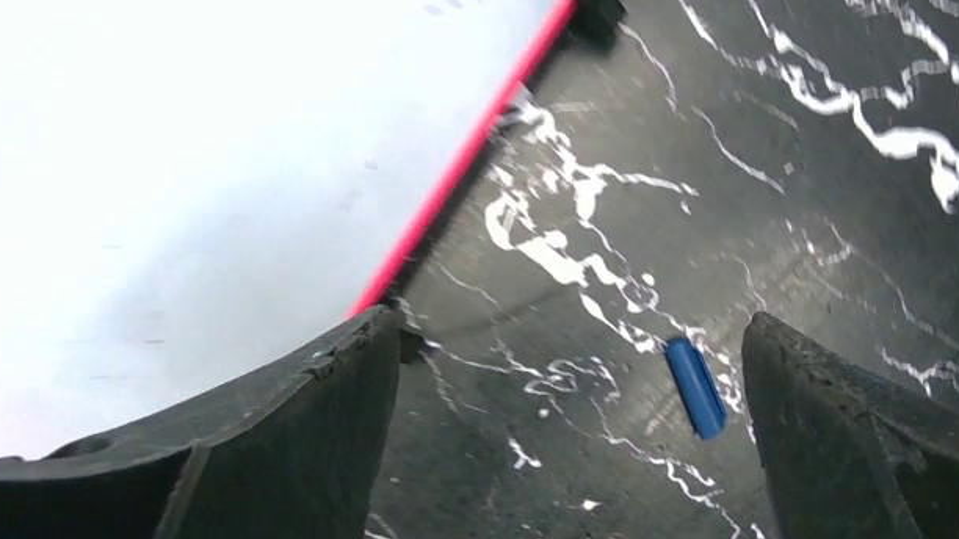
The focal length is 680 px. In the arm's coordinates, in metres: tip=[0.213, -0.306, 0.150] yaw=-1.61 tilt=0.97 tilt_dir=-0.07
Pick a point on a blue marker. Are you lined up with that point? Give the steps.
Blue marker: pixel (704, 403)
Spot straight below the gripper: (554, 316)
Gap right in the picture ≈ 0.062 m
Gap up in the picture ≈ -0.036 m
Picture right, in the arm's axes = (cos(yaw), sin(yaw)) = (cos(-1.61), sin(-1.61)) = (-0.039, -0.999)
Picture up, in the arm's axes = (-sin(yaw), cos(yaw)) = (0.999, -0.039)
Move = gap right · picture right + gap up · picture up = 0.062 · (-0.039, -0.999) + (-0.036) · (0.999, -0.039) = (-0.038, -0.061) m
New position = tip + move = (0.213, -0.306) + (-0.038, -0.061) = (0.175, -0.367) m
Length of the move = √((-0.038)² + (-0.061)²) = 0.072 m
Lined up (within 0.02 m)? 0.072 ≥ 0.02, so no
